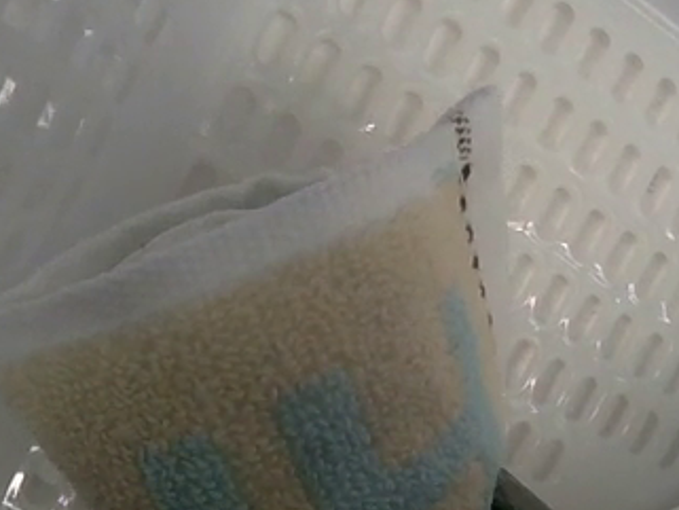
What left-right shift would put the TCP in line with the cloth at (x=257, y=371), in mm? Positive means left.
4
